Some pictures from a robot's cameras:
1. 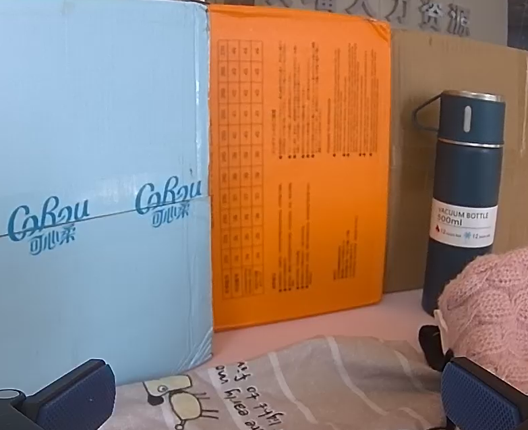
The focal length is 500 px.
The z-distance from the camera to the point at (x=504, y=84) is 52 cm.
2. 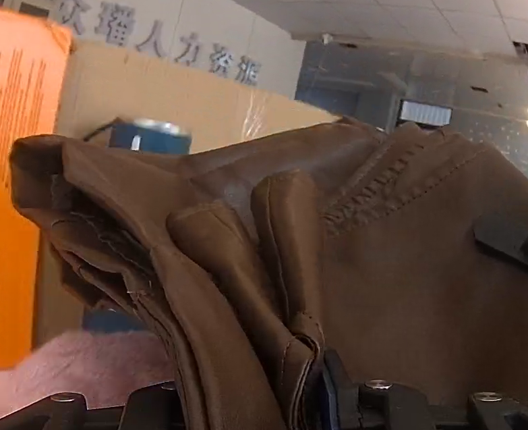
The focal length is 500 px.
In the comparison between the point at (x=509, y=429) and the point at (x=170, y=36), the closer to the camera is the point at (x=509, y=429).
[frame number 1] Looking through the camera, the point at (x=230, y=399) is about 35 cm away.
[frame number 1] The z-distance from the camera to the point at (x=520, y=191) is 56 cm.
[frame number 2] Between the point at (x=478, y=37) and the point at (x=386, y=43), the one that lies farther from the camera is the point at (x=386, y=43).
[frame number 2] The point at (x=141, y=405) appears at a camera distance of 9 cm.
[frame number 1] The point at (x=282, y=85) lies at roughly 43 cm from the camera.
